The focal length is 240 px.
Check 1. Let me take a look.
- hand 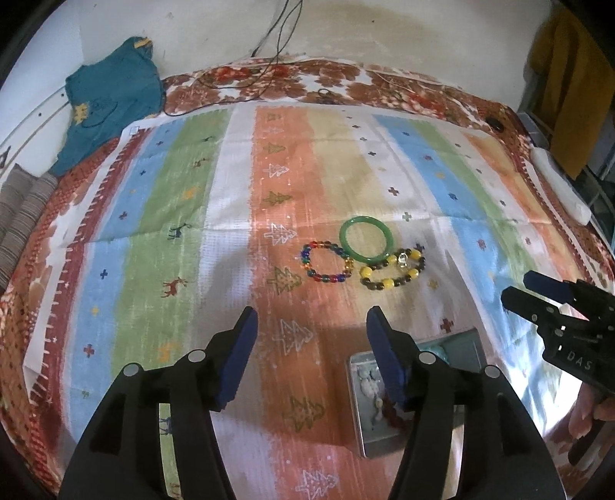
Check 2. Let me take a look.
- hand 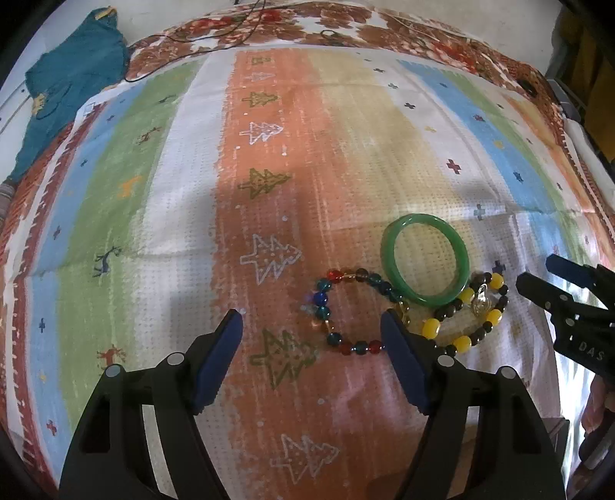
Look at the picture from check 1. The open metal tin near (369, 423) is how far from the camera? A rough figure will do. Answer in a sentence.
The open metal tin near (369, 423) is at a depth of 187 mm.
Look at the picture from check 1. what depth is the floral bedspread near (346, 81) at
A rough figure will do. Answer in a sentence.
Looking through the camera, the floral bedspread near (346, 81) is about 640 mm away.
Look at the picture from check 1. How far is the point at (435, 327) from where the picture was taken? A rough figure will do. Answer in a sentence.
Along the camera's viewing axis, the point at (435, 327) is 254 mm out.
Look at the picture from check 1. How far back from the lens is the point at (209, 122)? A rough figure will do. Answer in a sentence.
The point at (209, 122) sits 462 mm from the camera.
